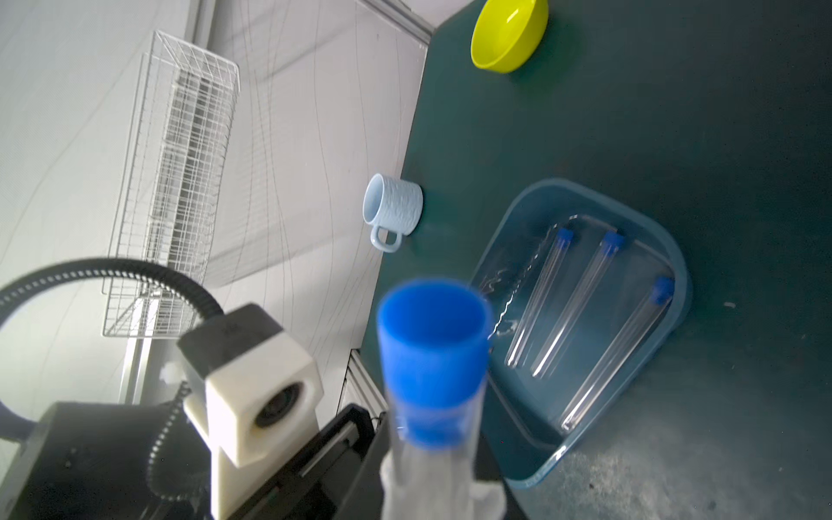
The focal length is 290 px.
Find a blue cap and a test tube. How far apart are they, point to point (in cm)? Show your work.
Blue cap: at (663, 287), depth ≈ 23.6 cm
Test tube: at (550, 354), depth ≈ 30.4 cm
Offset across the image ≈ 9.5 cm
Depth offset = 30.4 - 23.6 = 6.8 cm
Distance = √(offset across the image² + depth offset²) = √(9.5² + 6.8²) = 11.7 cm
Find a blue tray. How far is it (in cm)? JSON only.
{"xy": [524, 407], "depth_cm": 31.7}
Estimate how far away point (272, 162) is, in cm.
56.4
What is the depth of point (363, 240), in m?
0.673
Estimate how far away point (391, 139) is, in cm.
66.6
